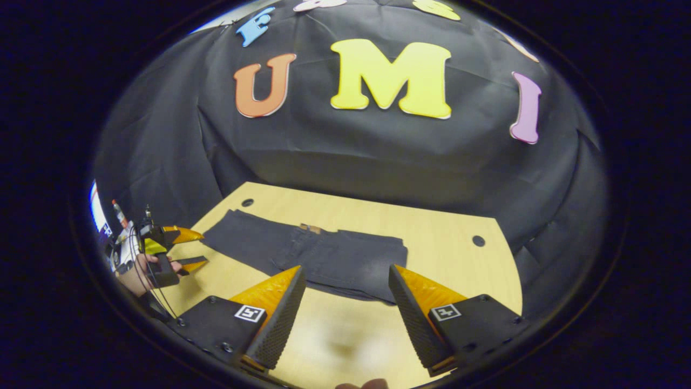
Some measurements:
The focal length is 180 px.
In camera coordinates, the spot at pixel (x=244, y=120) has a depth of 58 centimeters.
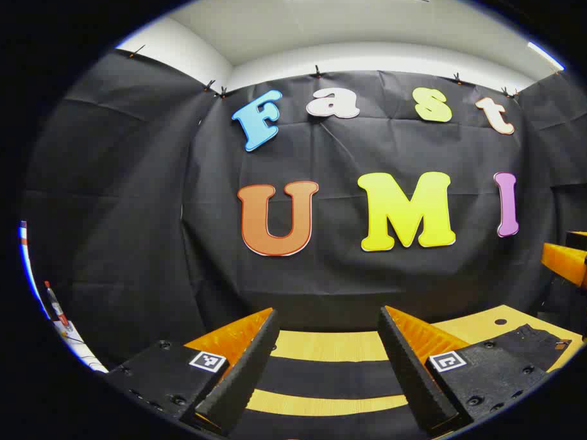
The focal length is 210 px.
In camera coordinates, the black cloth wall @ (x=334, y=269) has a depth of 67 centimeters.
